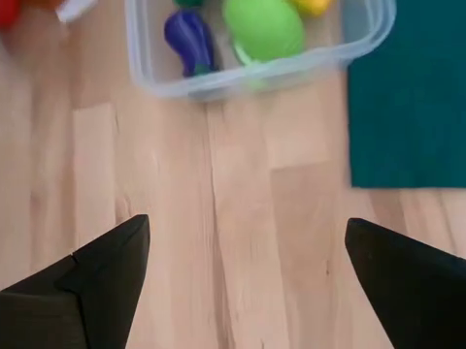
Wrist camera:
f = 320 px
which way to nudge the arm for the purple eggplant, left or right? Left.
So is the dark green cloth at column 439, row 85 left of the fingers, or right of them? Right.
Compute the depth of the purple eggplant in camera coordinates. 10.0 inches.
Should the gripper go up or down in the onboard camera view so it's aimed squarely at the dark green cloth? Up.
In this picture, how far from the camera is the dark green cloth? 9.2 inches.
